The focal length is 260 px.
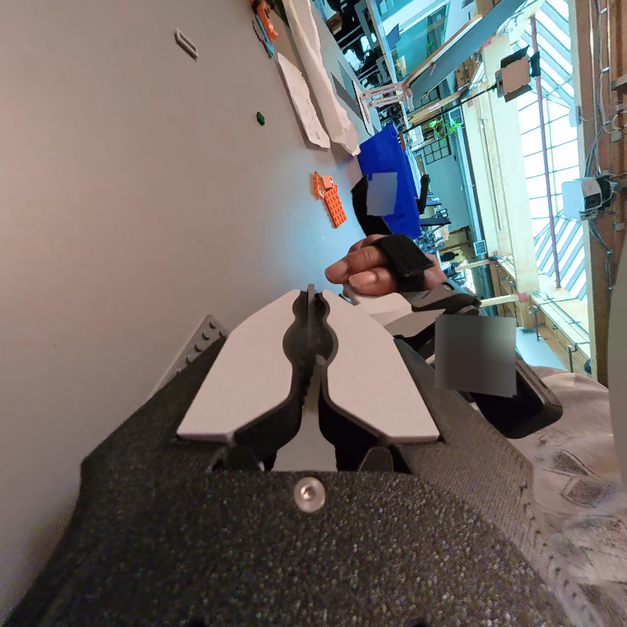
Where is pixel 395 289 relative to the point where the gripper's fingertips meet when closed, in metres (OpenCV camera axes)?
(0.053, -0.006, 0.023)

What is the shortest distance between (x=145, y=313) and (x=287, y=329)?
0.070 meters

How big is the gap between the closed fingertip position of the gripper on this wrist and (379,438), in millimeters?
91

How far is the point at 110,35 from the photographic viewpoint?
13.3 centimetres

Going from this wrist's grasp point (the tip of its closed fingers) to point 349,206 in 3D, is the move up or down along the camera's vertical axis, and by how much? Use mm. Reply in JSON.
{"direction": "up", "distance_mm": 183}

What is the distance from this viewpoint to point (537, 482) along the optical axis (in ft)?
0.825

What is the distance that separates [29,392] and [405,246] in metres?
0.191

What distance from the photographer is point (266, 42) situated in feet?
0.953

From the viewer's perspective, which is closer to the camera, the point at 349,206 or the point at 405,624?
the point at 405,624

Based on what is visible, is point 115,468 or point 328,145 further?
point 328,145

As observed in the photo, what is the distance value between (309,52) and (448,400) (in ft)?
1.633

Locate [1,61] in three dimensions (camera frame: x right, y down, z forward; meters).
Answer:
(-0.111, -0.090, 0.094)

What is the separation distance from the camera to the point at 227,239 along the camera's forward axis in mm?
177

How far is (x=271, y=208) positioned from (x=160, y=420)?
0.206 metres

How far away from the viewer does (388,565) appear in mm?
41

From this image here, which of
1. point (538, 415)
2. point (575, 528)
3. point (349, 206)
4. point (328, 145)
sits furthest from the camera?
point (349, 206)

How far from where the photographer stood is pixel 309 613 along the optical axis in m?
0.037

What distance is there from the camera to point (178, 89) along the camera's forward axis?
0.166 metres

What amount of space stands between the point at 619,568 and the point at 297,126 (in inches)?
20.02

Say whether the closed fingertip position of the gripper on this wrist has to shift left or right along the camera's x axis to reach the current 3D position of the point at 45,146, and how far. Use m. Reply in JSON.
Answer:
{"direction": "left", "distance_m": 0.101}

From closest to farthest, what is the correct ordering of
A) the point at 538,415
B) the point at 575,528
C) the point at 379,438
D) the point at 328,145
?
the point at 379,438 < the point at 538,415 < the point at 575,528 < the point at 328,145

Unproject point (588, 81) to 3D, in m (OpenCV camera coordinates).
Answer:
(3.543, -2.992, 3.388)

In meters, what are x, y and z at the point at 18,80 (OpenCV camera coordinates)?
(-0.109, -0.086, 0.097)

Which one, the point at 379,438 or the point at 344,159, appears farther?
the point at 344,159

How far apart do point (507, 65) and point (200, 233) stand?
11.020 ft

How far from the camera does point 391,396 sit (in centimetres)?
7.3

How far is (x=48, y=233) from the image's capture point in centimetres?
9.5
